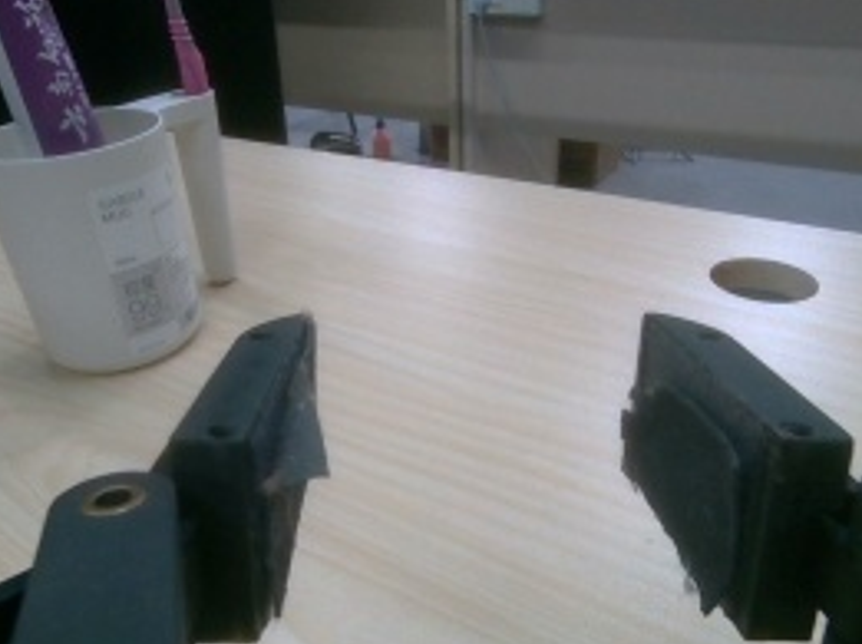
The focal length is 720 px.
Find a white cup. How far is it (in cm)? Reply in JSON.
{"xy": [90, 209], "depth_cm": 27.1}
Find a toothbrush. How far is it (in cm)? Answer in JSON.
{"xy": [186, 74], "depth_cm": 33.5}
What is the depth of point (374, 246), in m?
0.416
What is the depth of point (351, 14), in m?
1.795
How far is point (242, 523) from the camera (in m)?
0.072
